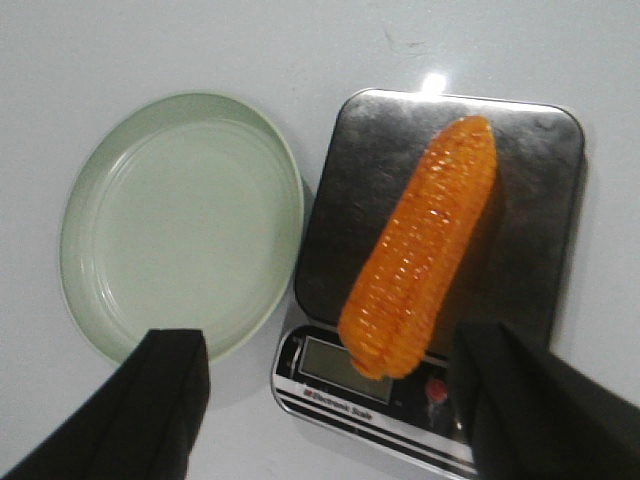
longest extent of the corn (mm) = 135
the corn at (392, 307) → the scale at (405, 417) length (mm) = 76
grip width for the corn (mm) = 39
